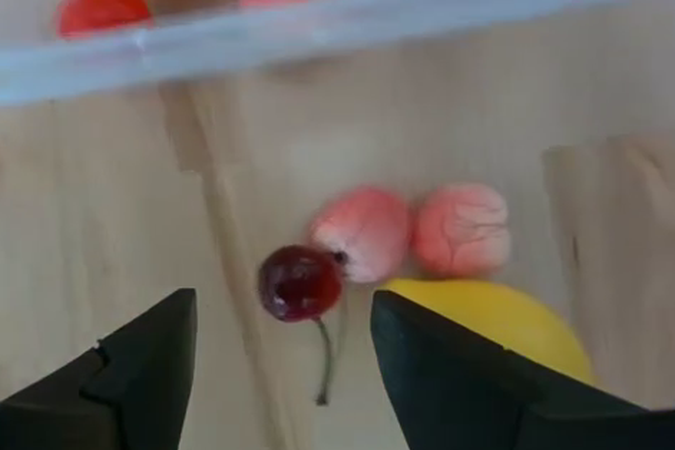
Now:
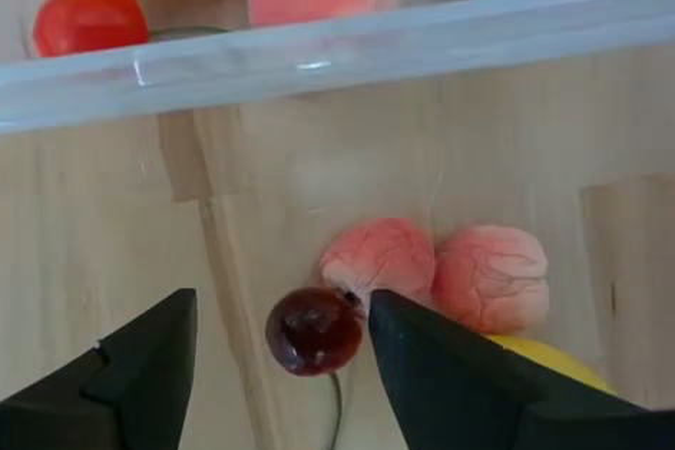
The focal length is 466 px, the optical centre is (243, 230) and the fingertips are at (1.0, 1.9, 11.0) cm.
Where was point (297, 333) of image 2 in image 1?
[284, 281]
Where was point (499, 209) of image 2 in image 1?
[467, 170]
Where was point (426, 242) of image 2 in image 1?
[403, 203]
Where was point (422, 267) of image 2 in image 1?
[400, 224]
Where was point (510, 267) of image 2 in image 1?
[476, 214]
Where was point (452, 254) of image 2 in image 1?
[426, 209]
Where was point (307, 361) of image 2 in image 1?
[293, 307]
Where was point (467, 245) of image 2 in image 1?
[439, 200]
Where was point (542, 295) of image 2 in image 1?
[505, 240]
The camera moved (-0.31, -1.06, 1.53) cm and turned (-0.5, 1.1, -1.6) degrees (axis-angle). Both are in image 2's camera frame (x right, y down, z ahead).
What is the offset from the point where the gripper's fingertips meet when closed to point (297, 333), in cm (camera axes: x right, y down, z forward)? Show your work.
Same point in image 1: (284, 281)
Lens distortion: small
Without the rotation = (284, 281) rotated by (0.5, -1.1, 1.6) degrees = (274, 278)
Shift in y = 278 - 333 = -55 px
Pixels from centre = 278 - 230 = 48 px
Depth = (focal length * move down - pixels from centre * move ahead) / shift = (466 * (-1.06) - 48 * 1.53) / (-55) = (-493.96 - 73.44) / (-55) = -567.4 / (-55) = 10.3 cm
Right of the camera = (x - centre x) * depth / focal length = (297 - 243) * 10.3 / 466 = 1.2 cm
Down from the camera = (y - centre y) * depth / focal length = (333 - 230) * 10.3 / 466 = 2.3 cm
Offset = (right, down, depth) - fingertips = (1.2, 2.3, 10.3) - (1.0, 1.9, 11.0) = (0.2, 0.4, -0.7) cm
Between the fingers? yes
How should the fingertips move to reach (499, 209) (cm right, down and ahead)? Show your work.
Same point in image 1: (467, 170)
Lens distortion: small
Without the rotation = (467, 170) rotated by (0.5, -1.1, 1.6) degrees = (458, 173)
Shift in x = 458 - 499 = -41 px
Pixels from centre = 458 - 243 = 215 px
Depth = (focal length * move right - pixels from centre * move ahead) / shift = (466 * (-0.31) - 215 * 1.53) / (-41) = (-144.46 - 328.95) / (-41) = -473.41 / (-41) = 11.5 cm
Right of the camera = (x - centre x) * depth / focal length = (499 - 243) * 11.5 / 466 = 6.3 cm
Down from the camera = (y - centre y) * depth / focal length = (209 - 230) * 11.5 / 466 = -0.5 cm
Offset = (right, down, depth) - fingertips = (6.3, -0.5, 11.5) - (1.0, 1.9, 11.0) = (5.3, -2.4, 0.5) cm
Between the fingers? no
